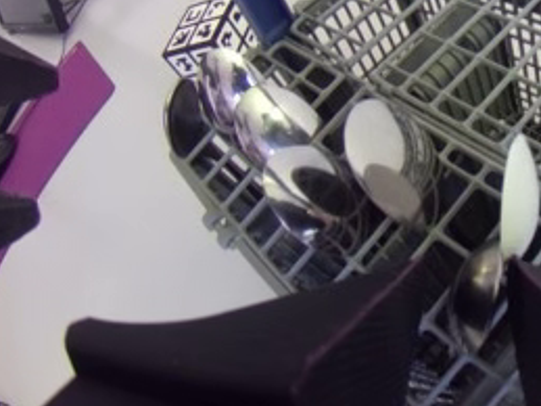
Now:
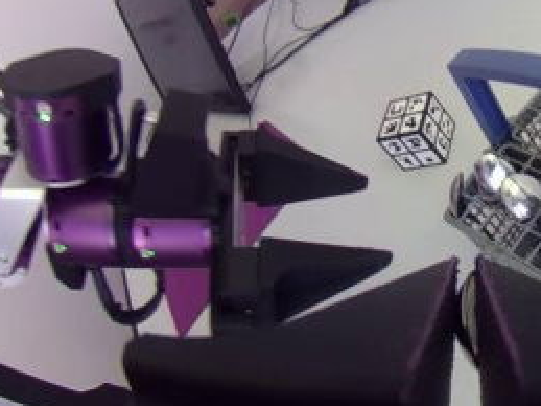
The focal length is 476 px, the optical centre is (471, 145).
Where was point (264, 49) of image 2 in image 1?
out of view
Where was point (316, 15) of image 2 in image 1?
out of view
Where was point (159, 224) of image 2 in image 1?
out of view
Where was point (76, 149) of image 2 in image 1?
out of view
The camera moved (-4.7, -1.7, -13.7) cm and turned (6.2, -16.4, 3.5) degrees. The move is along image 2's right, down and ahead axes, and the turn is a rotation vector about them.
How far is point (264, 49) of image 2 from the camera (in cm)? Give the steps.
Match in image 1: out of view, so can't triangulate
Depth by eye ≈ 107.9 cm
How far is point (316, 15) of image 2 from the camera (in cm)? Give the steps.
Match in image 1: out of view, so can't triangulate
Depth by eye ≈ 103.8 cm
